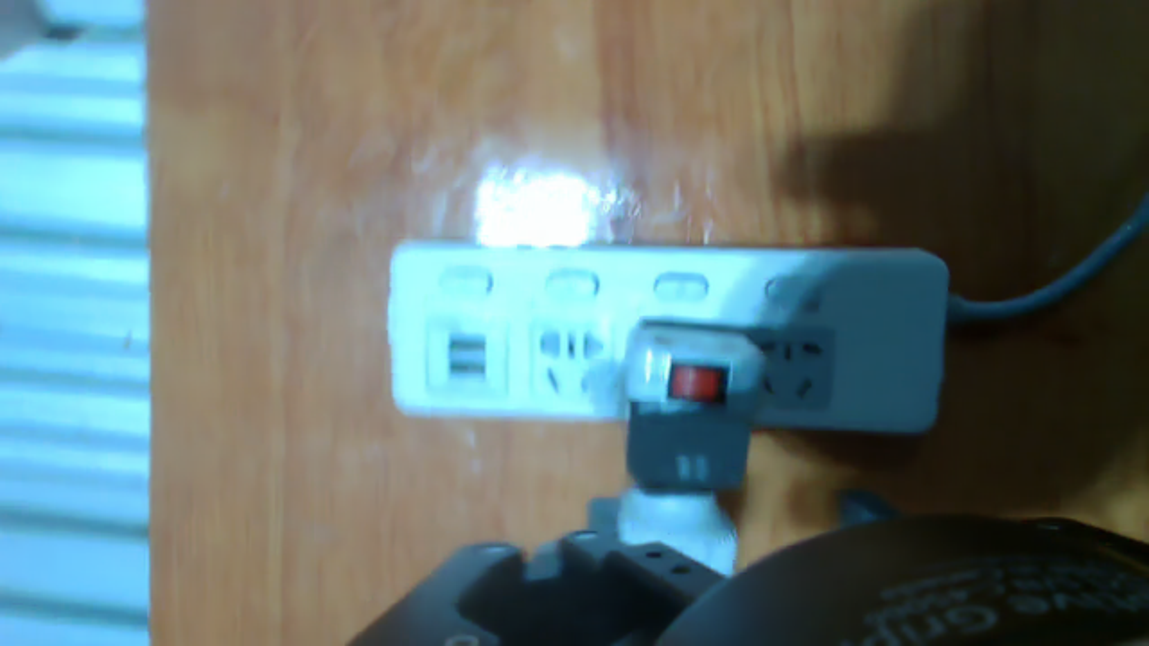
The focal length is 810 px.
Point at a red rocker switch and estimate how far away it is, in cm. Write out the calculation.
Position in the image: (699, 381)
Edge pixels: (670, 384), (726, 384)
Span in pixels = 726 - 670 = 56 px
True span ≈ 1.7 cm
Distance from the camera = focal length × true span / span in pixels = 810 × 1.7 / 56 = 24.6 cm
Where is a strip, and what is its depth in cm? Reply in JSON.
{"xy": [539, 332], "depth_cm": 31.8}
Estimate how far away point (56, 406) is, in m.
0.374
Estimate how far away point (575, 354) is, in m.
0.318
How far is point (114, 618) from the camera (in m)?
0.386
